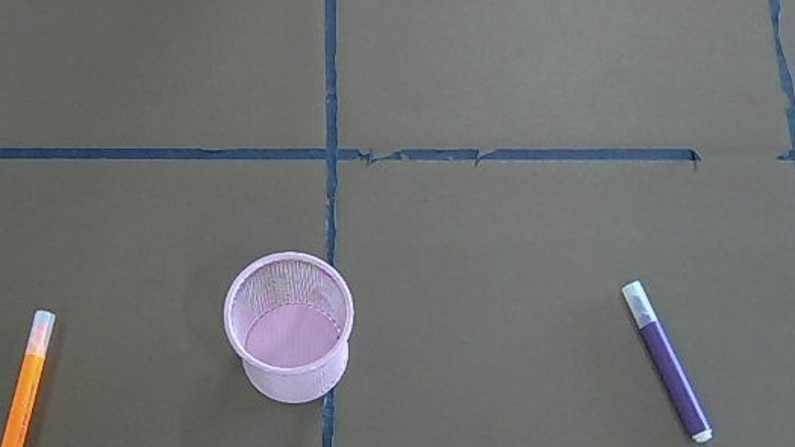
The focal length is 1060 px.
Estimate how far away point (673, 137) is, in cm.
90.4
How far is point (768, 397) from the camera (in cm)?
82.5
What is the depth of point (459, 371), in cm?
83.0
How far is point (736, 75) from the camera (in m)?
0.931
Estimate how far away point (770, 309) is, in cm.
85.5
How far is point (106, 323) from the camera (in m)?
0.845
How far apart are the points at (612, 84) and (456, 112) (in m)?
0.142
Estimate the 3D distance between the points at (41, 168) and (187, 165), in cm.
12.2
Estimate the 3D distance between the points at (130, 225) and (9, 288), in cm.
10.9
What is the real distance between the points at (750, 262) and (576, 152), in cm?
16.8
